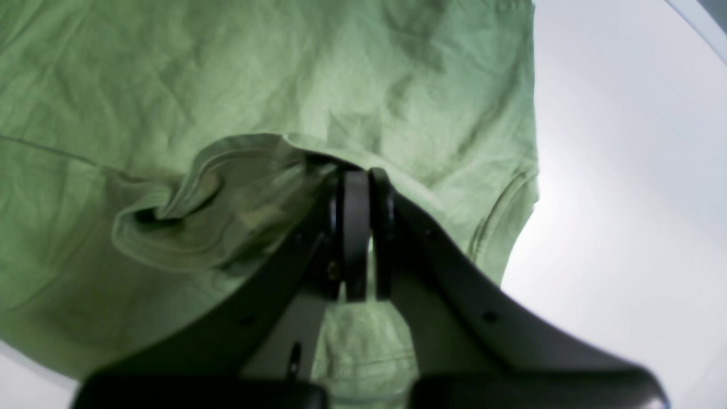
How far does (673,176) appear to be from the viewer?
1.074 feet

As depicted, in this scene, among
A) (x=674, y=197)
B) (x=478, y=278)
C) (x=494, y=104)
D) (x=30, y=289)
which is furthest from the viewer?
(x=674, y=197)

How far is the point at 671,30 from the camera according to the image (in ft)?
1.140

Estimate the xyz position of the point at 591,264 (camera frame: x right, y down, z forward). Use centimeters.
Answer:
(20.5, 5.4, 28.0)

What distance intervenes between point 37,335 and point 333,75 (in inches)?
8.43

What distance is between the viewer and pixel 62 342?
0.153 meters

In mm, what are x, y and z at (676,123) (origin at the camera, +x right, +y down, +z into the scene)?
(341, -89, 335)

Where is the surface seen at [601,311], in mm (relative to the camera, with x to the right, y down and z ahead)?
(214, 96, 280)

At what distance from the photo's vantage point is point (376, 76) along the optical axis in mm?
215

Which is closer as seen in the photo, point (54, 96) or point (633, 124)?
point (54, 96)

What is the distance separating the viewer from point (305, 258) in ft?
0.245

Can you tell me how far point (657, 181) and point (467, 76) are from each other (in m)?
0.253

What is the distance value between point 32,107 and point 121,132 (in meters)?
0.043

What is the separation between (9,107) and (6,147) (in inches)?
0.82

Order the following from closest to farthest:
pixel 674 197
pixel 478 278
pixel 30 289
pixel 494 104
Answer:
pixel 478 278 → pixel 30 289 → pixel 494 104 → pixel 674 197

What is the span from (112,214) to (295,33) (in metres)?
0.152

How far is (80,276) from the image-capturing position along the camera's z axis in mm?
158

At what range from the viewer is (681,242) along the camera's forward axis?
0.323 m

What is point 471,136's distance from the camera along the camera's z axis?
0.224 metres

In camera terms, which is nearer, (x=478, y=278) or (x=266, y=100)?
(x=478, y=278)

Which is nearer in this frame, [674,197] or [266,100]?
[266,100]

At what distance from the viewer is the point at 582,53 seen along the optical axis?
0.292 meters

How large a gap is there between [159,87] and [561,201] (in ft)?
1.022
